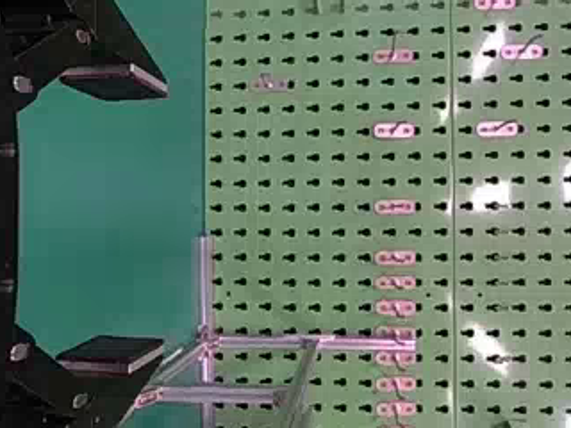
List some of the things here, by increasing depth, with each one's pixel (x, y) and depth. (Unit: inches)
1. metal frame rack: [293, 411], 18.8 in
2. pink pegboard hook: [498, 129], 29.4 in
3. pink pegboard hook: [509, 52], 29.4 in
4. pink pegboard hook: [388, 409], 29.8 in
5. pink pegboard hook: [407, 282], 29.8 in
6. pink pegboard hook: [388, 384], 29.8 in
7. pink pegboard hook: [398, 257], 29.8 in
8. pink pegboard hook: [397, 129], 29.8 in
9. pink pegboard hook: [386, 332], 29.8 in
10. pink pegboard hook: [386, 359], 29.8 in
11. pink pegboard hook: [386, 307], 29.9 in
12. pink pegboard hook: [384, 207], 29.9 in
13. pink pegboard hook: [397, 56], 30.0 in
14. pink pegboard hook: [264, 82], 30.6 in

